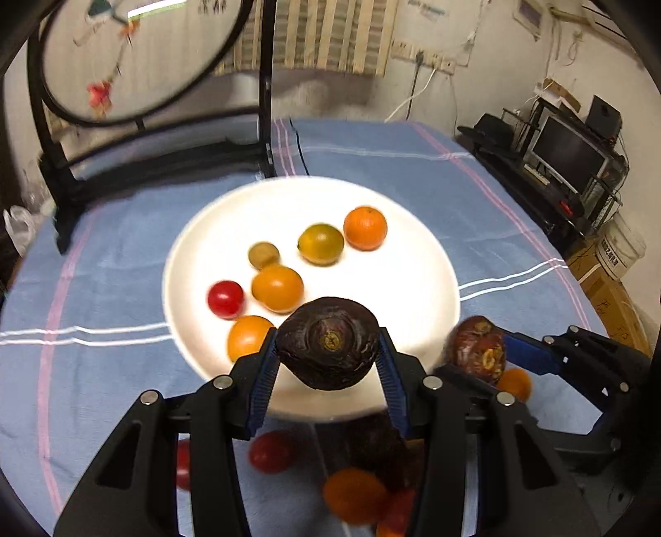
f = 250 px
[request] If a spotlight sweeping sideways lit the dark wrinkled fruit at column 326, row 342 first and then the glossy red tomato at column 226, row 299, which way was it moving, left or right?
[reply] left
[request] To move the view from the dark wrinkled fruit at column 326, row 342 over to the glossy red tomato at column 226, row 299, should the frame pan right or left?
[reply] left
